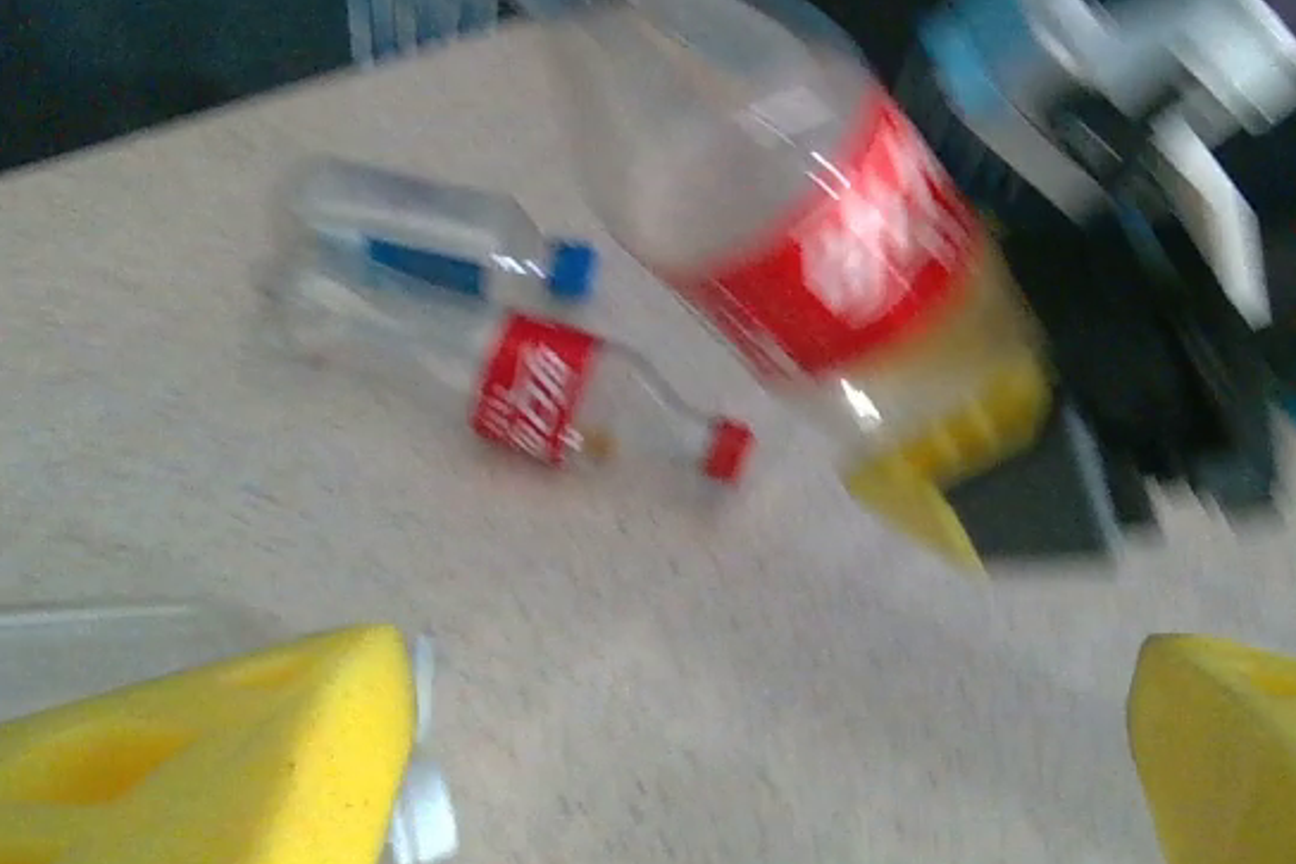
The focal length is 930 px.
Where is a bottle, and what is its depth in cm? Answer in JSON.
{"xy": [551, 391], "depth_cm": 41.6}
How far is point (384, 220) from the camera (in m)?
0.472
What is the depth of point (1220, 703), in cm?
7.6
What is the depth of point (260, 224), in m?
0.517
